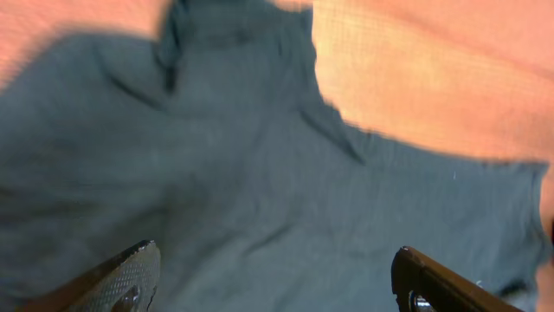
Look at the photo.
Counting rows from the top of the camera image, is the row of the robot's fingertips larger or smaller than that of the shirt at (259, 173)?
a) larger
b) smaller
a

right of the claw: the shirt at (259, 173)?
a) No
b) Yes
a

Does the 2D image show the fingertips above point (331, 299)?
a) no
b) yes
b

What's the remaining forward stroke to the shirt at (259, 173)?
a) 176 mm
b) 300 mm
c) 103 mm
a

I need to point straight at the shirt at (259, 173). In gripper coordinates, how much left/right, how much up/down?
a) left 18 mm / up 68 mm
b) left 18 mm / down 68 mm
b

